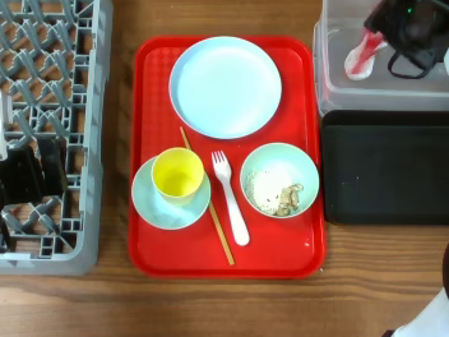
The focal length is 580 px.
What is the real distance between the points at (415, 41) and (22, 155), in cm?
47.3
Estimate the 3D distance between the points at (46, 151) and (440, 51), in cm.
42.8
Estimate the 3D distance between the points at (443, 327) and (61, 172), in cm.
43.1
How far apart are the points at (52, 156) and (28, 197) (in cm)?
5.3
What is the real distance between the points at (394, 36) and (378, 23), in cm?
2.7
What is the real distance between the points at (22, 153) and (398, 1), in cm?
49.0
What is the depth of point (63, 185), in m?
0.666
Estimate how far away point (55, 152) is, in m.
0.659
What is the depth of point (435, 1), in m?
0.565
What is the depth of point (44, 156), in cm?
66.3
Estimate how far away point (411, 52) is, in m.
0.734
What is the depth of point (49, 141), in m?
0.656
